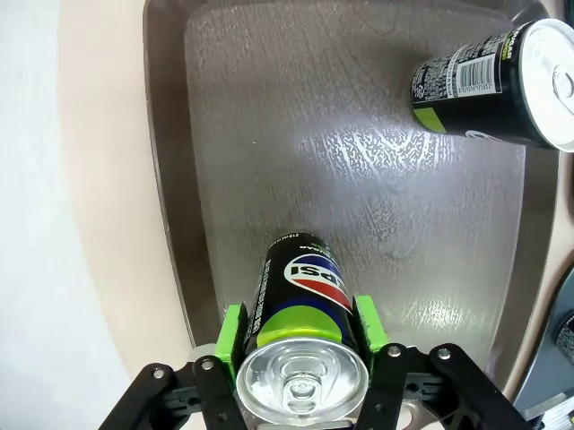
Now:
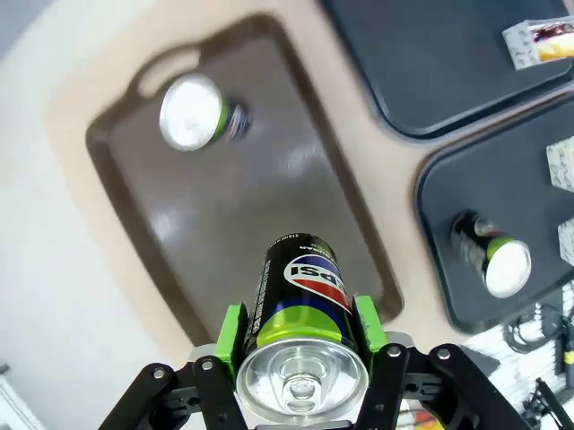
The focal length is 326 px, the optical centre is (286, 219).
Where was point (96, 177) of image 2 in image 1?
[129, 79]
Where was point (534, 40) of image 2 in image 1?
out of view
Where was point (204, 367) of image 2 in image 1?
on the gripper
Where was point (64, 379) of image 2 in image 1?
out of view
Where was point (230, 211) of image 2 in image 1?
[374, 238]
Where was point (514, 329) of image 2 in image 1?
hidden
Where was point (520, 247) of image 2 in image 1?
out of view
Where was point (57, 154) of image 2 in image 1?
[69, 14]
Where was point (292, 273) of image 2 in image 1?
moved
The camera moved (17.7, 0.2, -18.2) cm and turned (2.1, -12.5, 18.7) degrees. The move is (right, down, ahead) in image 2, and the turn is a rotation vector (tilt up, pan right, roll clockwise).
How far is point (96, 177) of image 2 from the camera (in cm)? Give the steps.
Match in image 1: (129, 79)
Lens distortion: too large to triangulate
Depth ≈ 39.6 cm
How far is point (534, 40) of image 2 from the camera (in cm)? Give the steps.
Match in image 1: out of view, so can't triangulate
Depth ≈ 23.8 cm
